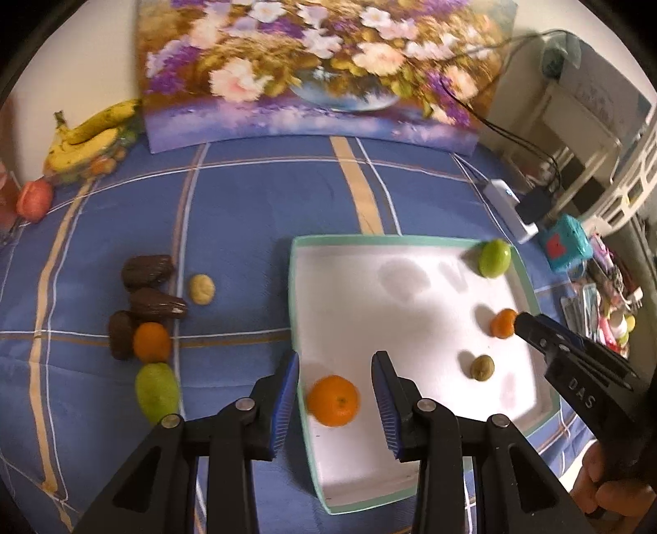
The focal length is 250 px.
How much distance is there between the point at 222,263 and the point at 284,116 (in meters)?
0.25

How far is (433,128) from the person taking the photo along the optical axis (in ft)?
1.24

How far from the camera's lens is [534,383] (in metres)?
0.21

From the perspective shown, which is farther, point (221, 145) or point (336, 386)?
point (221, 145)

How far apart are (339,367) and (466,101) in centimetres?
47.3

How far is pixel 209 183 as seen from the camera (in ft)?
0.91

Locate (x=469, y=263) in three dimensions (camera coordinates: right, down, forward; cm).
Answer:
(17.4, -0.7, 28.0)

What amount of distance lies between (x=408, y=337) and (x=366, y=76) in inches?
14.17

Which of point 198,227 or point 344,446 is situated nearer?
point 344,446

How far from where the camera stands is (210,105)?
28.2cm

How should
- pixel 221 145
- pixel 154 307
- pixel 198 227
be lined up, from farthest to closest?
pixel 221 145
pixel 198 227
pixel 154 307

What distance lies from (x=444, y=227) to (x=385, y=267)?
0.11 m

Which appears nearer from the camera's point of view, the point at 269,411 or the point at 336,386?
the point at 269,411

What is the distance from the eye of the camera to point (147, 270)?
0.19m

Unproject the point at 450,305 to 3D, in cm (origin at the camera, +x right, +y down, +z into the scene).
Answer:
(13.0, 3.9, 24.4)

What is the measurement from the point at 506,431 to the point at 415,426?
3.0 cm

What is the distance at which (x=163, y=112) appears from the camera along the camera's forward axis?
0.26 meters

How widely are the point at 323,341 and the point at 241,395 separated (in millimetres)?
84

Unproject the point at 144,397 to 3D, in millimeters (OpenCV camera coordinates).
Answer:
(-137, 92, 131)

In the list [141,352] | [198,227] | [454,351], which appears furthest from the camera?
[198,227]

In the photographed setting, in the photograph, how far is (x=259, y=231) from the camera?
0.827ft

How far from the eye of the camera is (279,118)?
0.33m

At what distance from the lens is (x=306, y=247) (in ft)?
0.76
